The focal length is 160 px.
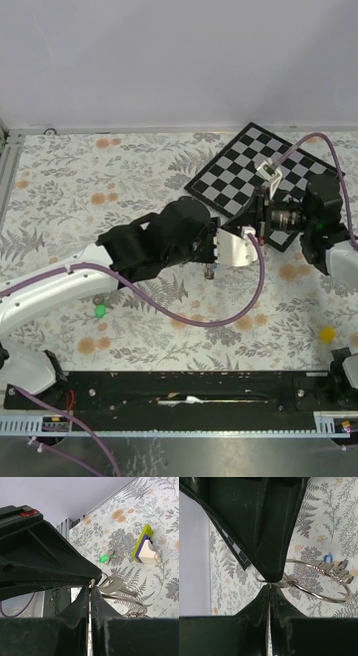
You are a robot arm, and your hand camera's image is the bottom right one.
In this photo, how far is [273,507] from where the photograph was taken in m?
0.102

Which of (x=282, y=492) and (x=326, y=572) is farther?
(x=326, y=572)

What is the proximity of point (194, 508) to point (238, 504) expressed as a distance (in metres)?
0.574

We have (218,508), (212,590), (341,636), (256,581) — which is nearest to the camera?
(341,636)

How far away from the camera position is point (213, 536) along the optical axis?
23.27 inches

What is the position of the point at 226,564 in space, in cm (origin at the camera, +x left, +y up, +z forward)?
(14.5, 0.6, 55.7)

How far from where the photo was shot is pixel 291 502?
102 millimetres

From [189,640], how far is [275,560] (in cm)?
9.3

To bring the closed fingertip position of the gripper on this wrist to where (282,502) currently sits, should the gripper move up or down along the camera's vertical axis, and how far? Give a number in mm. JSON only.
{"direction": "up", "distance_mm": 61}

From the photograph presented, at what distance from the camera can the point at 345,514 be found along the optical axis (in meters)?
0.293

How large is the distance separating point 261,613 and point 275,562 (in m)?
0.050

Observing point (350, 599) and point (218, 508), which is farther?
point (350, 599)

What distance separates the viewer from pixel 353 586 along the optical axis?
29.7cm

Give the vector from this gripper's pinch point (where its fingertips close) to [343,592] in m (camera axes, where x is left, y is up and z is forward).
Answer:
(-0.146, -0.032, 0.161)

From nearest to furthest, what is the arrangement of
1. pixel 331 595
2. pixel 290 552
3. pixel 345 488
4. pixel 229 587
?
1. pixel 345 488
2. pixel 331 595
3. pixel 290 552
4. pixel 229 587

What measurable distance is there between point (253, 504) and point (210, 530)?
0.549 meters

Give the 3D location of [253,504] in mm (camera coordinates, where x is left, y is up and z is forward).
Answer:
(9, 38, 99)

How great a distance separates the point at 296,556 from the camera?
1.219 feet

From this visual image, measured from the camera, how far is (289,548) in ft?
1.253

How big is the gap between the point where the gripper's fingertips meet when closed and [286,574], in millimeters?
249

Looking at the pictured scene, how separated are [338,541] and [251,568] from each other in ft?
0.839

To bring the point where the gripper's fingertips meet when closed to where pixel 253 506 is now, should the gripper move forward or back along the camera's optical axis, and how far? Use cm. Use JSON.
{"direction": "back", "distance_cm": 4.9}

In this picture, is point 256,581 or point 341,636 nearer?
point 341,636

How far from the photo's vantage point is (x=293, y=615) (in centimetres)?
7.7

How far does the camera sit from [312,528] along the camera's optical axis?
338mm

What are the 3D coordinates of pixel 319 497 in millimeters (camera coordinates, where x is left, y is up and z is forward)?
(-104, 139, 321)

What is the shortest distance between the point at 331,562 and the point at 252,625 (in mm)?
307
